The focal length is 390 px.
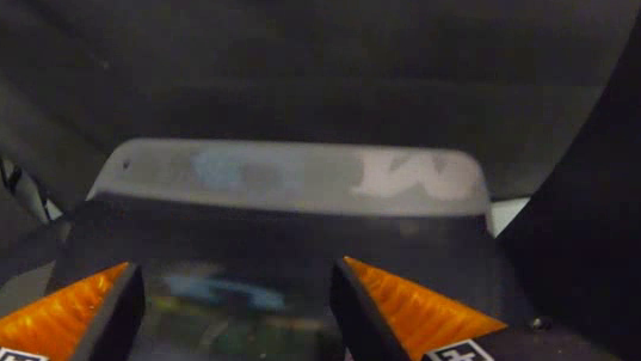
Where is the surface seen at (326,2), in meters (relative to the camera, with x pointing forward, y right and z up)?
(0.335, 0.012, 0.189)

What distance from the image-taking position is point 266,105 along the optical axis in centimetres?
47.0

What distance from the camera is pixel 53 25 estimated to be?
340mm

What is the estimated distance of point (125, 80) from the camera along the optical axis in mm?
428

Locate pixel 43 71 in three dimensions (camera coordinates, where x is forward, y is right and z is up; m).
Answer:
(0.406, -0.366, 0.155)

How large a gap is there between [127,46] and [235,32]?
0.133 meters

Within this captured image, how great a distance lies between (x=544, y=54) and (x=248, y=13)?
0.340 m

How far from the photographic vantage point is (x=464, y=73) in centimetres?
41.3

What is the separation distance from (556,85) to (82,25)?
0.582 metres

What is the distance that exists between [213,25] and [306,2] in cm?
10.1

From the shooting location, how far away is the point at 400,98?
0.452 m

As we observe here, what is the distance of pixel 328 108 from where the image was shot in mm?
470

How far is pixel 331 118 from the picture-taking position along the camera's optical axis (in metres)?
0.489

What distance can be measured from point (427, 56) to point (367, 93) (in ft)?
0.294

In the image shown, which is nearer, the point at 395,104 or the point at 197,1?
the point at 197,1

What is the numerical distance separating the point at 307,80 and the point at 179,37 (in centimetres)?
15.4

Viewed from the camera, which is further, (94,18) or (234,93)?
(234,93)

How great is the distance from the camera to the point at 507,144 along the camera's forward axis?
52.6cm

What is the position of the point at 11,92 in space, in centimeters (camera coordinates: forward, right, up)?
(43.6, -45.7, 13.2)

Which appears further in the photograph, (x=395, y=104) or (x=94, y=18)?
(x=395, y=104)

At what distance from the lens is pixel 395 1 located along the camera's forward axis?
0.332m
